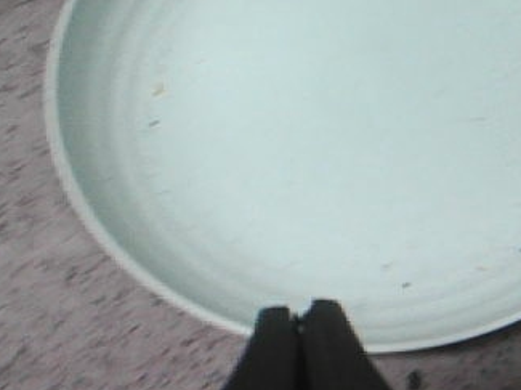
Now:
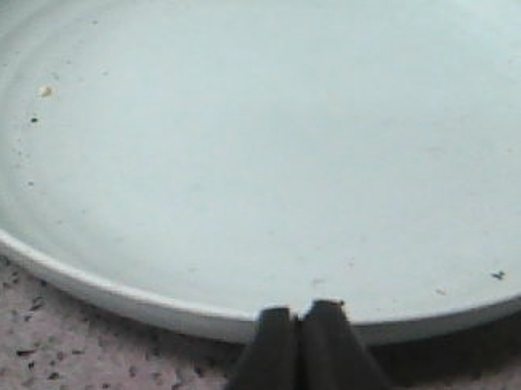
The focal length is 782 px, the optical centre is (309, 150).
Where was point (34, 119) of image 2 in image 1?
[155, 122]
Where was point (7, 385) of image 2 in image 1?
[185, 363]
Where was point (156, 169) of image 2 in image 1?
[255, 164]
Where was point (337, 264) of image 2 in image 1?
[402, 246]
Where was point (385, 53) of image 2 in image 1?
[438, 3]
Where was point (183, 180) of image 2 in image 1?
[278, 173]
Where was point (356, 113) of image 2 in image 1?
[413, 81]
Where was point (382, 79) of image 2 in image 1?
[435, 37]
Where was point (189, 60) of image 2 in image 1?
[267, 34]
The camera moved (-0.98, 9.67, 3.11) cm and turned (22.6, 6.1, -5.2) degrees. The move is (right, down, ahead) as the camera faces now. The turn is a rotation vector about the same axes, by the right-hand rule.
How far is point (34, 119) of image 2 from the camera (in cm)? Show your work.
Same point in image 1: (155, 122)
Lens distortion: small
With the camera's turn undone = (155, 122) rotated by (-22.6, -6.1, 5.2) degrees = (41, 427)
Disparity in y = 427 - 119 = 308 px
Pixels from centre = 427 - 150 = 277 px
Depth = (focal length · move down - pixels from centre · move ahead) / disparity = (782 · 9.67 - 277 · 3.11) / 308 = (7561.94 - 861.47) / 308 = 6700.47 / 308 = 21.8 cm
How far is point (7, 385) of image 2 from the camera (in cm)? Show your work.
Same point in image 1: (185, 363)
Lens distortion: small
With the camera's turn undone = (185, 363) rotated by (-22.6, -6.1, 5.2) degrees = (19, 749)
Disparity in y = 749 - 385 = 364 px
Pixels from centre = 749 - 150 = 599 px
Depth = (focal length · move down - pixels from centre · move ahead) / disparity = (782 · 9.67 - 599 · 3.11) / 364 = (7561.94 - 1862.89) / 364 = 5699.05 / 364 = 15.7 cm
